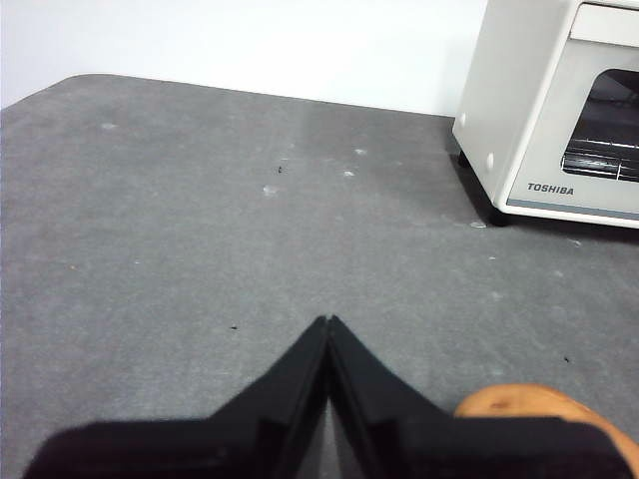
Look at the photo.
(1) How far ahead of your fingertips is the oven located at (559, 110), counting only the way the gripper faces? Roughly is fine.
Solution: about 27 centimetres
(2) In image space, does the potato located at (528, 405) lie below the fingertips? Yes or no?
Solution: yes
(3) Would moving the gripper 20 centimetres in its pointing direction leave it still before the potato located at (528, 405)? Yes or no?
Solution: no
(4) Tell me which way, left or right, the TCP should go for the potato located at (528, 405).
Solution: right
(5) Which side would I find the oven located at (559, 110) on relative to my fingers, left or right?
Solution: right
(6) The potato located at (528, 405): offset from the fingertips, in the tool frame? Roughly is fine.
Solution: 9 centimetres right, 7 centimetres down, 6 centimetres forward
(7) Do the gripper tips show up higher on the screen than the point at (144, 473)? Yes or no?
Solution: yes
